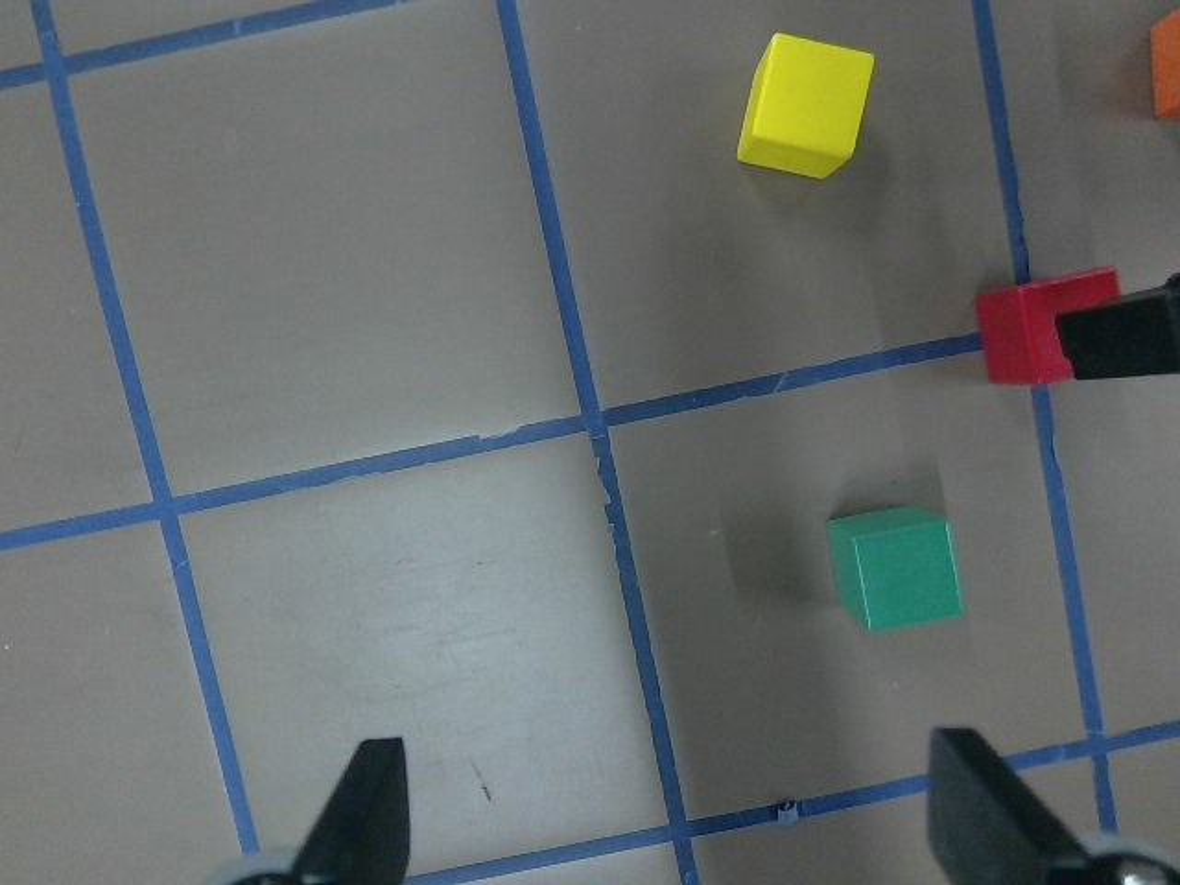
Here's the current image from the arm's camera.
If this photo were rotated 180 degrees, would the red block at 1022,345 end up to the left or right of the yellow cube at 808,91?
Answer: left
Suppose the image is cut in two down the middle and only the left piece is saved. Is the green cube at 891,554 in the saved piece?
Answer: no
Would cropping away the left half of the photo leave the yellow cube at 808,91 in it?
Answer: yes
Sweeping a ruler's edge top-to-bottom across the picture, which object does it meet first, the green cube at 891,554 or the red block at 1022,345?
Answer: the red block
